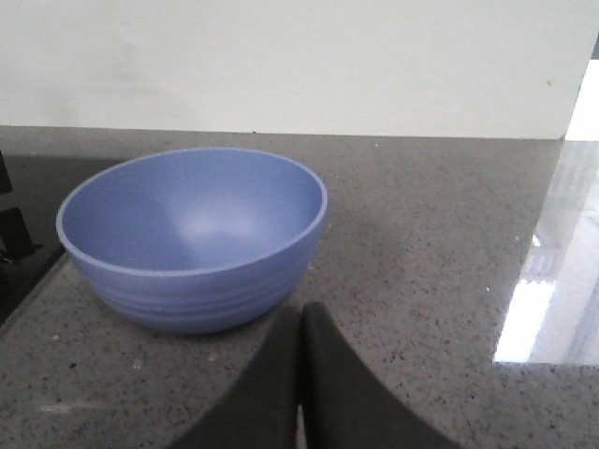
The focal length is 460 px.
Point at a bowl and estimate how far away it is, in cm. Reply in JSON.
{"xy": [192, 238], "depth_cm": 32.2}
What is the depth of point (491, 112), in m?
0.541
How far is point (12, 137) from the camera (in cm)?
53.3
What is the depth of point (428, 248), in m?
0.351
